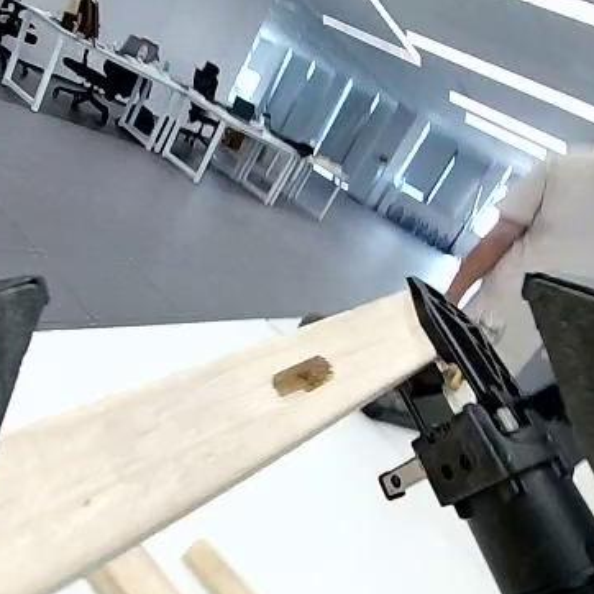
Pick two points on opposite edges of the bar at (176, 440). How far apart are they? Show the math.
Physical size ≈ 3.9 cm
Endpoints: (144, 385), (210, 499)
Apparent size = √((210 − 144)² + (499 − 385)²) = 132 px
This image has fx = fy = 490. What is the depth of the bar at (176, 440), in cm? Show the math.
Depth = focal length × physical size / apparent size = 490 × 3.9 / 132 = 14.5 cm
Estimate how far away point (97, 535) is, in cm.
12.1
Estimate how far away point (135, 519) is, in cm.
12.7
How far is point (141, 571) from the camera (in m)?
0.334
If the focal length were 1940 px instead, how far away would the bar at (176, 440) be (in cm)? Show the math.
Depth = focal length × physical size / apparent size = 1940 × 3.9 / 132 = 57.3 cm
